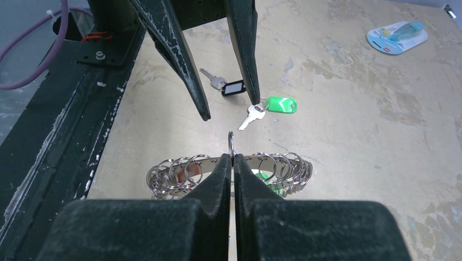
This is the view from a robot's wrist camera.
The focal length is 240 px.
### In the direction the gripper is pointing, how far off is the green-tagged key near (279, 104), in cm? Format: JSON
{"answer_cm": 17.3}

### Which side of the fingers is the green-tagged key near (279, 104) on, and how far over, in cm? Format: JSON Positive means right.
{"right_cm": 6.8}

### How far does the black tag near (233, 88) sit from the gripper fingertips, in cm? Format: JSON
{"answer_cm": 22.0}

